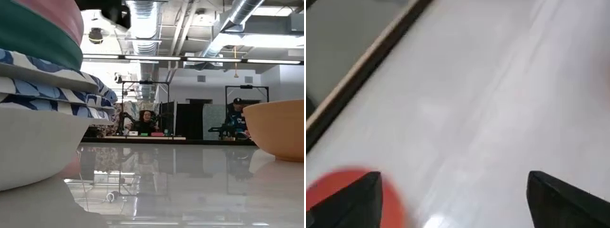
nearer the camera? pixel column 388, row 96 or the red bowl seen at column 390, row 211
red bowl seen at column 390, row 211
What depth does the camera see pixel column 477, row 206 at? I need it in inches. Number only.
17.9
How far is pixel column 369, row 102 from where the picture was taken? I need it in inches. Number only.
21.9
What distance is there between pixel column 477, row 206 and the red bowl seen at column 390, row 211? I need it in inches. Number only.
5.2
Looking at this photo, is pixel column 601, row 99 farther from the camera than pixel column 586, row 13? Answer yes or no.
No
Could you check if pixel column 479, row 219 is closer to the camera than 30 inches? Answer yes or no.
Yes
What's the camera depth reading for pixel column 601, row 52? I need it in inches. Number only.
24.2
